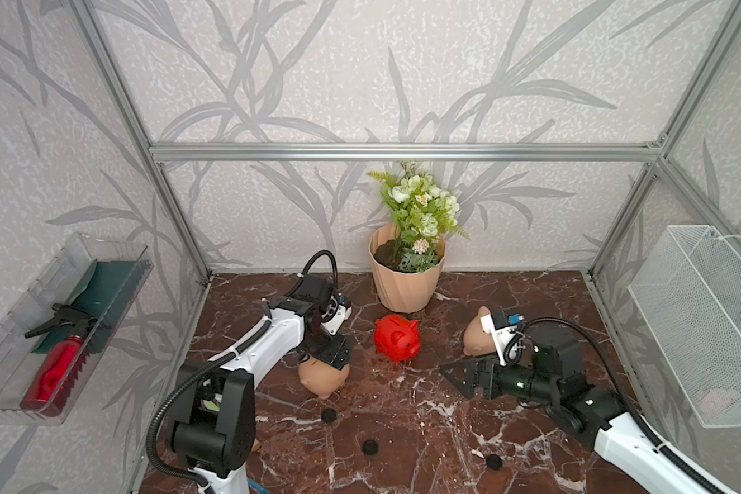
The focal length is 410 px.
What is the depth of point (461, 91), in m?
0.883
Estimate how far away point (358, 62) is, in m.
0.837
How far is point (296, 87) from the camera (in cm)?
87.2
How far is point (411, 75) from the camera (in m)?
0.859
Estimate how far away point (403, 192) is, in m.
0.965
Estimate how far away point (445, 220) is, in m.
0.996
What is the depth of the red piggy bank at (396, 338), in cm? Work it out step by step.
Real size: about 11.1 cm
Edges: (373, 338), (420, 338)
Apparent size = 420 - 373 = 47 px
Distance = focal length * real size / apparent size = 410 * 11.1 / 47 = 96.8 cm
